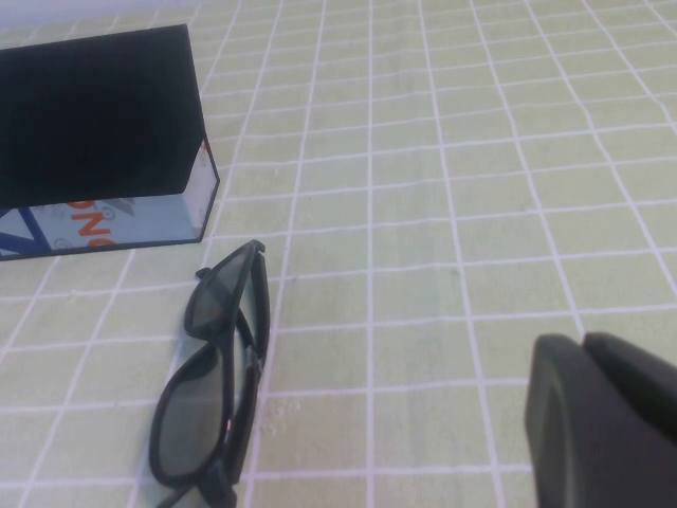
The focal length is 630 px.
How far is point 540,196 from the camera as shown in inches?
14.50

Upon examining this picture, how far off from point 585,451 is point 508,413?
196 mm

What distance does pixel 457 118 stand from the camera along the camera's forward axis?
44.7cm

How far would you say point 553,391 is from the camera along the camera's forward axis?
10.1 cm

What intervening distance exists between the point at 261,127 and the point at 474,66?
176 mm

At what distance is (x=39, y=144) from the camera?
0.397 metres

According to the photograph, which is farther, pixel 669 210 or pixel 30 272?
pixel 30 272

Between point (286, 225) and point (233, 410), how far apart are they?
0.146m

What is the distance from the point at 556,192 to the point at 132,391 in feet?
0.836

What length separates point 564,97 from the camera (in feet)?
1.471

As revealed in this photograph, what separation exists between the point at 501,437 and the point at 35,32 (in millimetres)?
692

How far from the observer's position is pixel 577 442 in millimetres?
80

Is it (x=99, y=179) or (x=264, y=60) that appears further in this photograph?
(x=264, y=60)

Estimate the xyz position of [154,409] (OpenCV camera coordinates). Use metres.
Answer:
(-0.079, 0.067, 0.291)

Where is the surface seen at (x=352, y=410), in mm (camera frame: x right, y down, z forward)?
(10, 64, 275)

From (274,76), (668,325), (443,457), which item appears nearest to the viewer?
(443,457)

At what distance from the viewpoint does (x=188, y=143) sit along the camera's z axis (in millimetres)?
396

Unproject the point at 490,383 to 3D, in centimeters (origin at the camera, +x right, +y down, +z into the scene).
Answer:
(6.9, 5.3, 27.6)

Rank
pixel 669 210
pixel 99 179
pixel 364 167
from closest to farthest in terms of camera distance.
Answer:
pixel 669 210, pixel 99 179, pixel 364 167

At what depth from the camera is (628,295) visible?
304mm

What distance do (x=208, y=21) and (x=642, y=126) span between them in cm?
44.4

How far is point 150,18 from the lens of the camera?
0.698m

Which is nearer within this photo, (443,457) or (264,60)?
(443,457)
